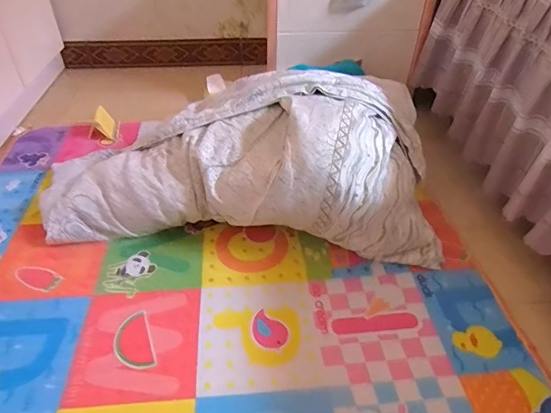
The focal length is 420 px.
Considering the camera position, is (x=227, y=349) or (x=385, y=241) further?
(x=385, y=241)

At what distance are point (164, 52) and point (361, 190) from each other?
121.1cm

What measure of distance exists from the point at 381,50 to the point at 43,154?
3.472ft

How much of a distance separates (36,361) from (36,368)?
0.01 m

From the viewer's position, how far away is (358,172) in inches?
29.21

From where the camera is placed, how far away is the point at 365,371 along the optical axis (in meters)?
0.70

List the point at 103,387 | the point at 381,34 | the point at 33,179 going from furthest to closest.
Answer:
the point at 381,34 → the point at 33,179 → the point at 103,387

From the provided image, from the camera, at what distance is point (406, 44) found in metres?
1.29

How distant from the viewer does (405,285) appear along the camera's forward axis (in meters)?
0.85

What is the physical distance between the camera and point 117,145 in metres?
1.23

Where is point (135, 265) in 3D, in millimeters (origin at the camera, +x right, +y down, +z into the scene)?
(-292, 122, 861)

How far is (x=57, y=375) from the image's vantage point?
0.68 metres

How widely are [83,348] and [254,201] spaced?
399mm

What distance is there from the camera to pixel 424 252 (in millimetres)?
858

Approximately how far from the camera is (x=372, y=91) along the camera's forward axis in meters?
0.89

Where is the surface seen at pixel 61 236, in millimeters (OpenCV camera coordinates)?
(-459, 65, 881)

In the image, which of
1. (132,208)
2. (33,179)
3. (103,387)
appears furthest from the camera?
(33,179)

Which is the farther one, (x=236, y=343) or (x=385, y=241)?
(x=385, y=241)

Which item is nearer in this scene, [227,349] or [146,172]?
[227,349]

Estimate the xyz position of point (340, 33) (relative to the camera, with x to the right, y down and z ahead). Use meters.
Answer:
(0.193, -0.517, 1.249)

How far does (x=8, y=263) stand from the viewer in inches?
34.02

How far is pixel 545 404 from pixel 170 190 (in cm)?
74.4

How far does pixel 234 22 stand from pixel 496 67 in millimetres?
994
